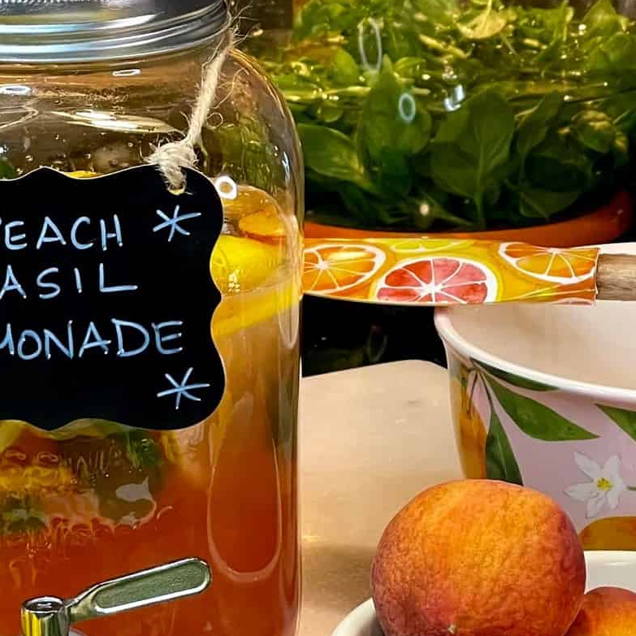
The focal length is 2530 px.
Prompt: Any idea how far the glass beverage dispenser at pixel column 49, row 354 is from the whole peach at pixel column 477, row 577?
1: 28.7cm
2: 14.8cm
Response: 2

